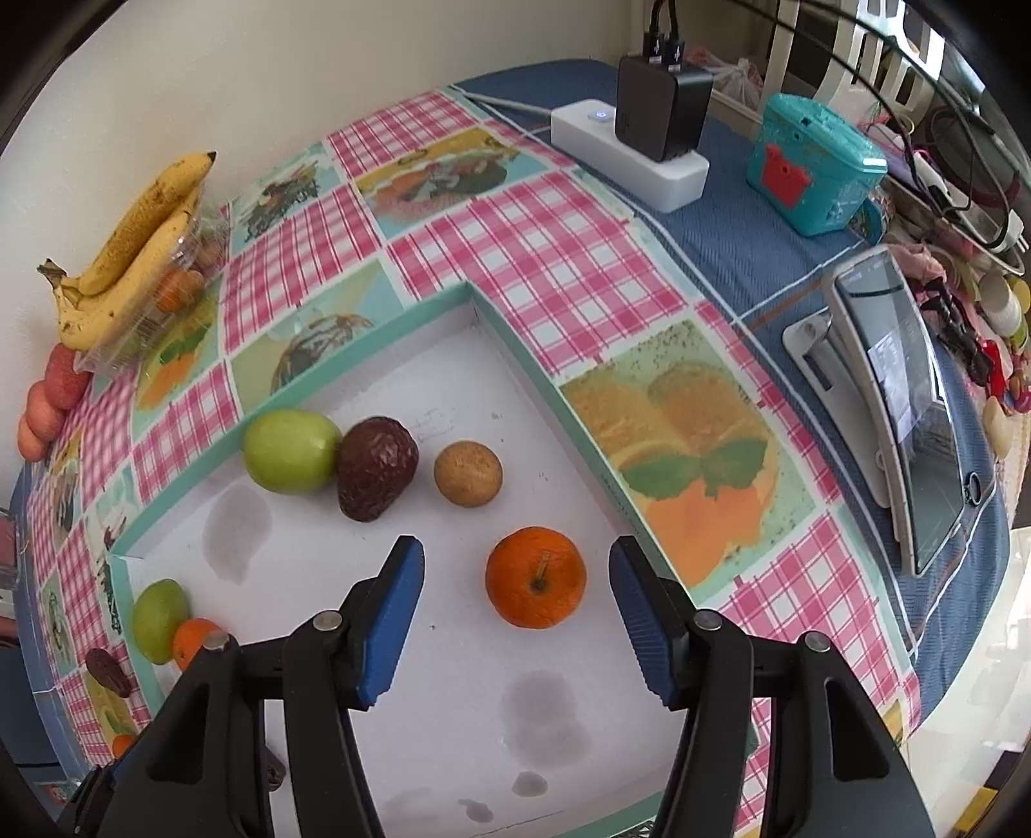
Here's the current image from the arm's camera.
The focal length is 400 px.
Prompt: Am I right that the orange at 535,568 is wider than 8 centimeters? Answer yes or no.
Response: no

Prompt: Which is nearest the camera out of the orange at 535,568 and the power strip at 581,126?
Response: the orange

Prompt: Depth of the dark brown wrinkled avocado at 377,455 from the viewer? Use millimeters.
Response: 141 millimeters

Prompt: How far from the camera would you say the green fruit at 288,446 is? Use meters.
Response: 0.144 meters

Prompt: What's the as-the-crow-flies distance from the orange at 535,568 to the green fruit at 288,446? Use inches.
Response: 4.3 inches

